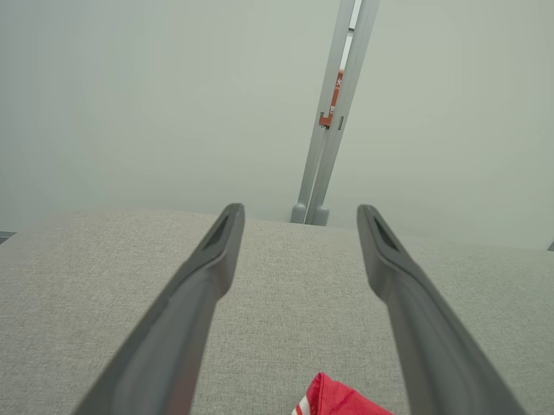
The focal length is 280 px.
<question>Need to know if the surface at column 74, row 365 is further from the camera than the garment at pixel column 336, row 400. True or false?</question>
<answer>true</answer>
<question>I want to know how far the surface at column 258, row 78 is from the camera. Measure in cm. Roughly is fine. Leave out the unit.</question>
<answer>64</answer>
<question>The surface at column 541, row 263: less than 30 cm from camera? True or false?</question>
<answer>false</answer>
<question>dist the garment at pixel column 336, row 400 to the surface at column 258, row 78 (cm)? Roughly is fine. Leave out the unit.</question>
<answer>63</answer>
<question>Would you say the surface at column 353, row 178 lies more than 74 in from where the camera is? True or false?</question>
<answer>false</answer>
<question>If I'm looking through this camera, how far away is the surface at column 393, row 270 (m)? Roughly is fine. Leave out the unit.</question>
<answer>0.08</answer>
